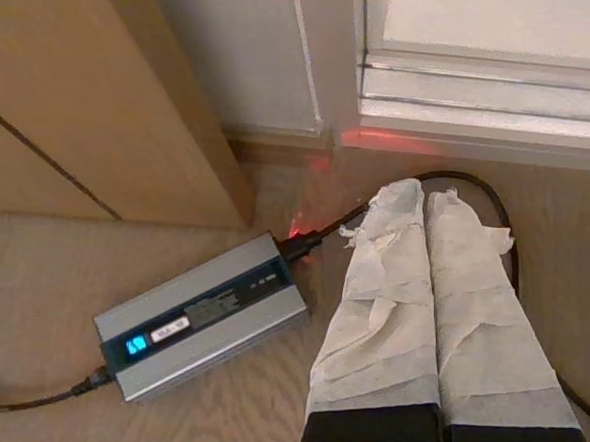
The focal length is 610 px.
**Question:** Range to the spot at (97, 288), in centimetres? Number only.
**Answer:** 78.9

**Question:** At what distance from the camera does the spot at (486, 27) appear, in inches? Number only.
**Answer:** 30.1

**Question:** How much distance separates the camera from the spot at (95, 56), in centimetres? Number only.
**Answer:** 42.4

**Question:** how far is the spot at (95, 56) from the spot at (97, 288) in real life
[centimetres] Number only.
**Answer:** 42.8

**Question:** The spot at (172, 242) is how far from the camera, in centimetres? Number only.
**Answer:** 79.7

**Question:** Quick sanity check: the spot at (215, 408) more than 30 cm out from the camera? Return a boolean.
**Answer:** True

